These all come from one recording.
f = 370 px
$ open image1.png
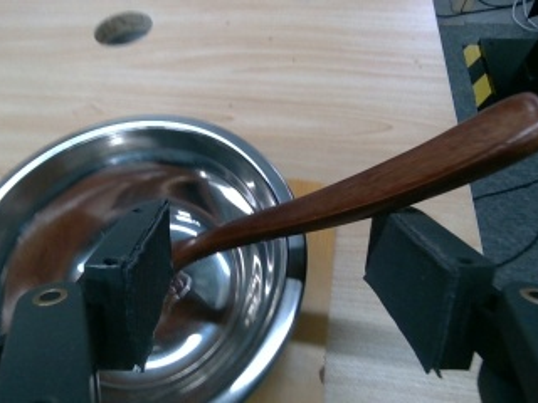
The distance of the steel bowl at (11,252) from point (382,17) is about 296 millimeters.
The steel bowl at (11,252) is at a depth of 146 millimeters.
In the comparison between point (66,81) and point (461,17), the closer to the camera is point (66,81).
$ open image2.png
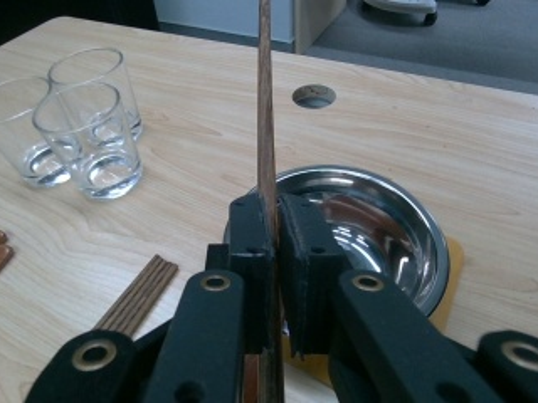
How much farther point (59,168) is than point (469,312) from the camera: 94 millimeters.
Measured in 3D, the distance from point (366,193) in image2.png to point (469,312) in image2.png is 103 millimeters.
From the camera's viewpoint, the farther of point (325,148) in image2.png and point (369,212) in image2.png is point (325,148) in image2.png.
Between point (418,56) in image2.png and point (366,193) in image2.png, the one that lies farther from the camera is point (418,56) in image2.png.
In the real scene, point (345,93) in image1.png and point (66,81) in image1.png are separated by 204 millimeters, point to point.
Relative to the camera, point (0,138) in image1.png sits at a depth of 231 millimeters.
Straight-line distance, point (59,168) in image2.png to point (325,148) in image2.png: 263 millimeters.
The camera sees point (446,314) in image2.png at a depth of 248 millimeters.
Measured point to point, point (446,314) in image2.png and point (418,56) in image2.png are 1589 millimeters apart.
